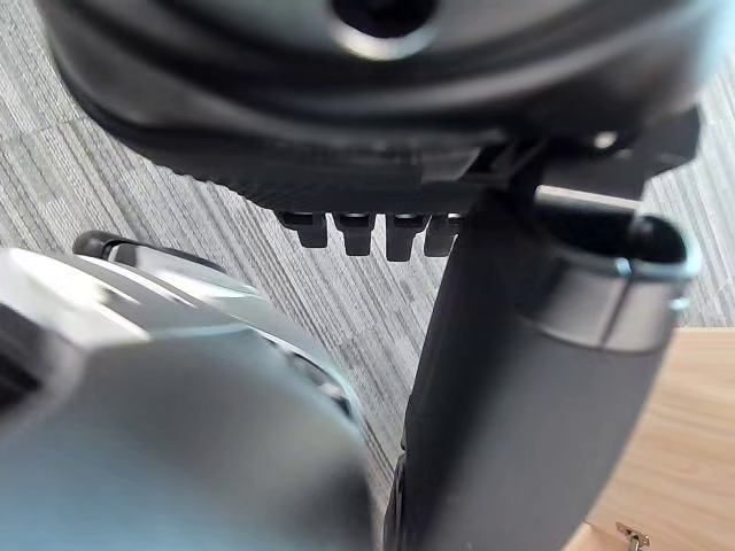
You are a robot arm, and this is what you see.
Question: In terms of depth, which comes first from the camera: point (434, 184) or point (32, 53)?
Answer: point (434, 184)

Question: In terms of depth, which comes first from the camera: point (56, 98) or point (322, 232)?
Answer: point (322, 232)

Question: In terms of depth, which comes first from the camera: point (187, 220) or point (179, 56)?
Answer: point (179, 56)

Question: Point (23, 25) is how far from the camera? (in cm)
Answer: about 44.0 cm

